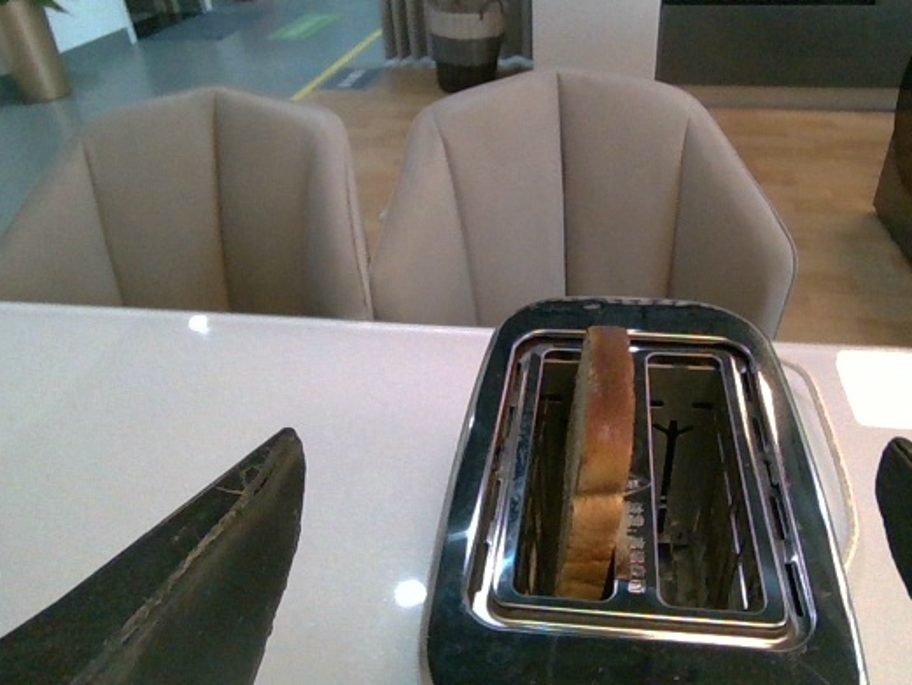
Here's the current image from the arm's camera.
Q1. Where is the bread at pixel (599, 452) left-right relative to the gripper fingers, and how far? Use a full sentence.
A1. The sideways correction needed to align the end effector with the bread at pixel (599, 452) is 17 millimeters to the right.

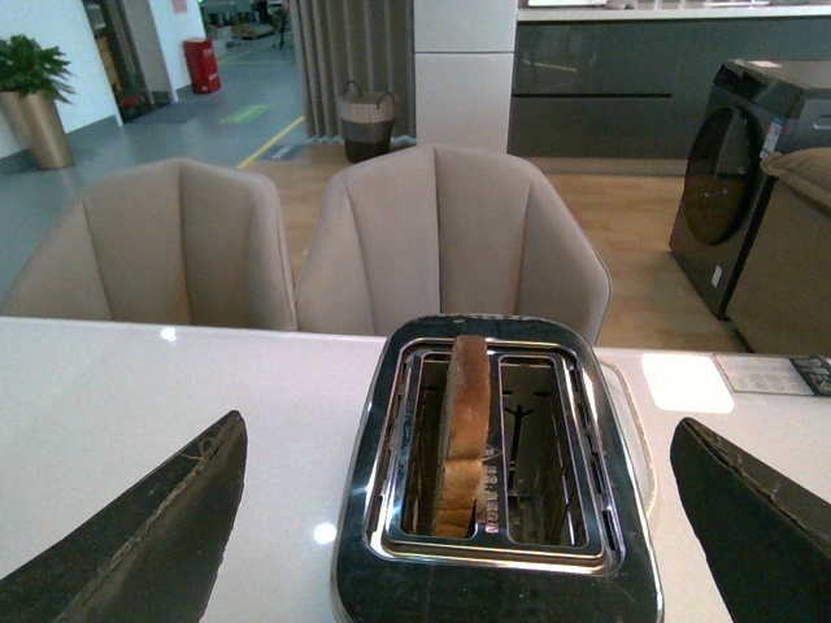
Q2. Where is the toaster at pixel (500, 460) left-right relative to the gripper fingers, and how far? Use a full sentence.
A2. The sideways correction needed to align the end effector with the toaster at pixel (500, 460) is 39 millimeters to the right.

